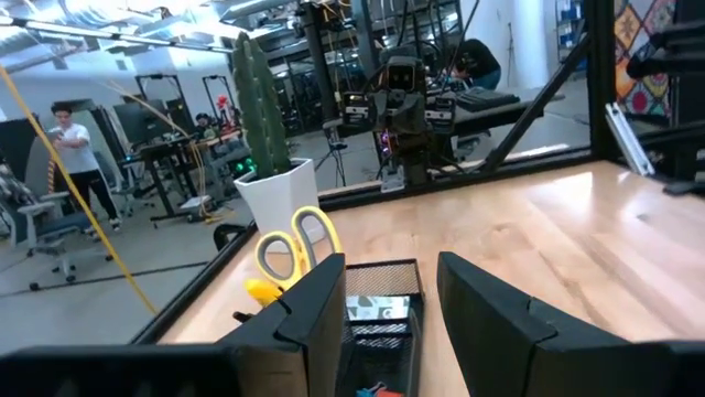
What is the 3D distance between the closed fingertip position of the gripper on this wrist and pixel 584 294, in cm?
34.1

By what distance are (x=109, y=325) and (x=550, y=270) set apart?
109.40 inches

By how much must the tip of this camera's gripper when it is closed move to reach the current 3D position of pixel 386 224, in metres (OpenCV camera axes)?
(0.046, 0.021, 0.543)

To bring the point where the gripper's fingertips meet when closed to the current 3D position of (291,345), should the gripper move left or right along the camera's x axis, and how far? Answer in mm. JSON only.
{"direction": "left", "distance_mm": 20}

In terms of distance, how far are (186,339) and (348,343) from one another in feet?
0.825

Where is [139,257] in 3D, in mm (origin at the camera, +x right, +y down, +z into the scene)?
(-2135, 545, 3499)

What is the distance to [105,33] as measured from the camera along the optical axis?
167.87 inches

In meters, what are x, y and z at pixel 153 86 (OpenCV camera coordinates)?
(-2.735, -1.568, 4.796)

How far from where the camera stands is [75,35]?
432.6cm

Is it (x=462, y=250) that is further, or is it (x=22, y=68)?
(x=22, y=68)

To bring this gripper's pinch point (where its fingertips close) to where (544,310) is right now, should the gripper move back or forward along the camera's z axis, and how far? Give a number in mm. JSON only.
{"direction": "back", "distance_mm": 42}

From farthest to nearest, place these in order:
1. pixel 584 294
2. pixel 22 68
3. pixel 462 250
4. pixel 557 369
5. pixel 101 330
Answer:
pixel 22 68, pixel 101 330, pixel 462 250, pixel 584 294, pixel 557 369

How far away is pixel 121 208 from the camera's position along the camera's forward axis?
490.6 cm

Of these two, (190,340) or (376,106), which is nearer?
(190,340)

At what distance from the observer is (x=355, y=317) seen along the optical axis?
39.9 centimetres

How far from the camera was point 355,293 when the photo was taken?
1.418ft

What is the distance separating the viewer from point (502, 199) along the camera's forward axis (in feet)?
2.081

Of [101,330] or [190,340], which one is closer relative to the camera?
[190,340]

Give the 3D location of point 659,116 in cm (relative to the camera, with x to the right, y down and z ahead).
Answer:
(298.3, -84.3, 346.2)

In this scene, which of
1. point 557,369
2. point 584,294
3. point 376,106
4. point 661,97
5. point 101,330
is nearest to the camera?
point 557,369

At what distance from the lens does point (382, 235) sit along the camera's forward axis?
61.3cm

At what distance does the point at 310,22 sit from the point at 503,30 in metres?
4.577

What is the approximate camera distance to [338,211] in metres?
0.786

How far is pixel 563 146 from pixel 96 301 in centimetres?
328.5

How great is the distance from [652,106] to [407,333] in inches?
171.94

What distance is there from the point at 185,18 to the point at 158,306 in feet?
13.294

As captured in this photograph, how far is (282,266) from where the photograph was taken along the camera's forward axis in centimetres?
59.1
